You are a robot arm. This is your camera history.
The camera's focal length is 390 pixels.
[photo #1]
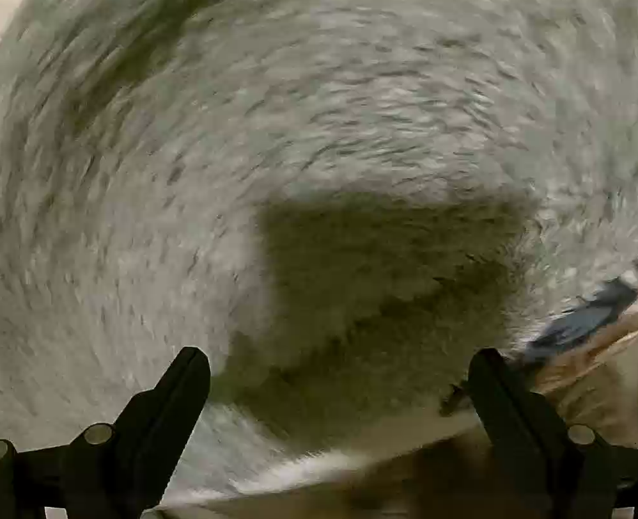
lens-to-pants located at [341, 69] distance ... 8.2 cm
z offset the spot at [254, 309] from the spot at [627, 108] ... 3.9 cm
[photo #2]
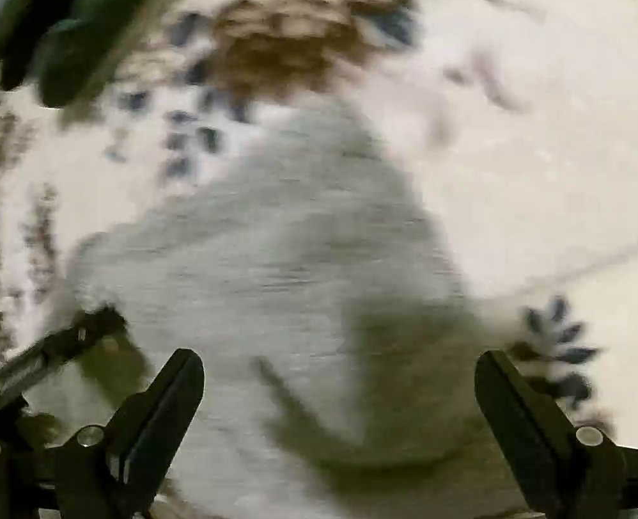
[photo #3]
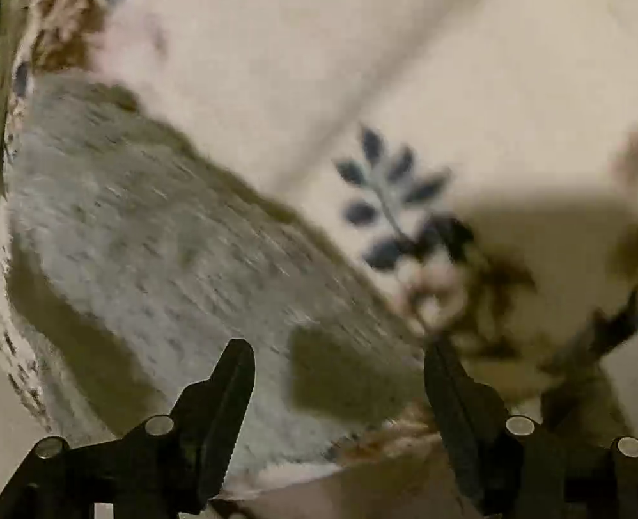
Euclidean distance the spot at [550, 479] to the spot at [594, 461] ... 1.7 cm
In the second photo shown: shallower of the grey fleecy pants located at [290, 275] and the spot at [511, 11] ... The spot at [511, 11]
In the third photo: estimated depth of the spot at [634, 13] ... 5.5 cm
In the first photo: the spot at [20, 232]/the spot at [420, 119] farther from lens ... The spot at [20, 232]
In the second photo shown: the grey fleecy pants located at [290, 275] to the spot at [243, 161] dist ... 6.2 cm
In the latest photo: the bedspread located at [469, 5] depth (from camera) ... 7.2 cm
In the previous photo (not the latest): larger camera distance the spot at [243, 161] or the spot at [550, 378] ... The spot at [243, 161]
